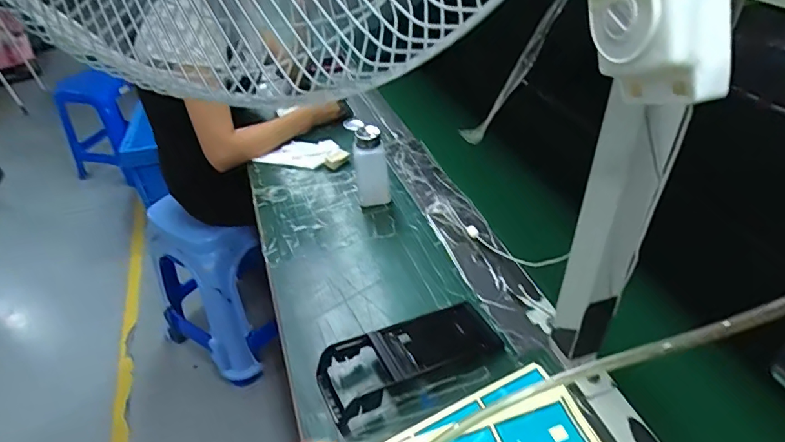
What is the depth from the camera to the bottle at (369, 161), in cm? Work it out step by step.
Edges: (363, 124), (377, 206)
Physical size across the view ~ 14.0 cm
Size in the image = sqrt((377 - 363)**2 + (206 - 124)**2) = 83 px
Focal length ~ 490 px
Depth = focal length * physical size / size in the image = 490 * 14.0 / 83 = 82.7 cm
